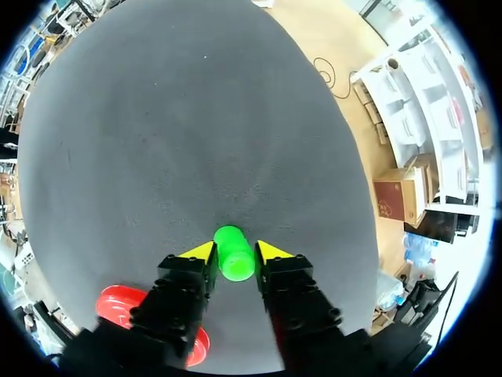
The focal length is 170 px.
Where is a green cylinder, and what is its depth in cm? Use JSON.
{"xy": [236, 255], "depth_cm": 9.3}
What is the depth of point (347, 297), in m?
0.16
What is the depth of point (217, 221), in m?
0.15
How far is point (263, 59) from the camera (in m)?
0.14
